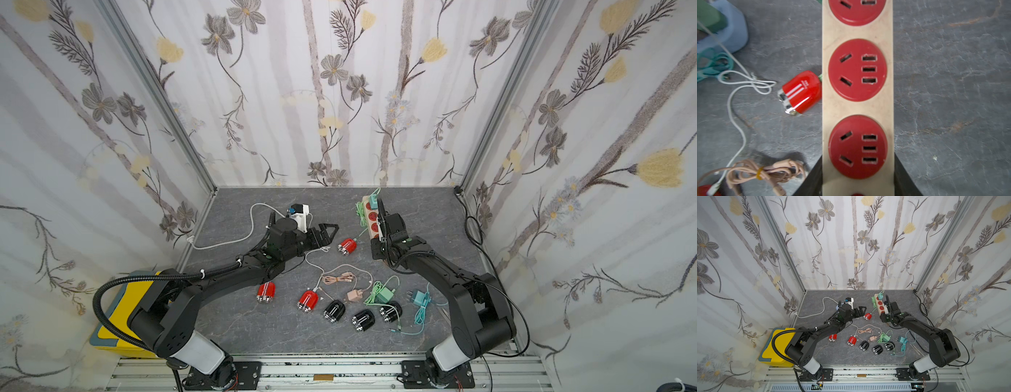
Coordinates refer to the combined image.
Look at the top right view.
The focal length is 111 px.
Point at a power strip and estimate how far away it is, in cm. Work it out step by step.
Location: (857, 108)
Edge pixels: (822, 98), (893, 98)
Size in pixels = 893 - 822 = 71 px
Real size ≈ 4.3 cm
Distance from the camera = focal length · real size / size in pixels = 111 · 4.3 / 71 = 6.7 cm
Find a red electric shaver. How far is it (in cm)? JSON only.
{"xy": [802, 91], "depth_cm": 17.6}
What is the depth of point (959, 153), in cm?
16.7
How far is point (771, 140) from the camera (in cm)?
20.0
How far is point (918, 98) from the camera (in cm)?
18.7
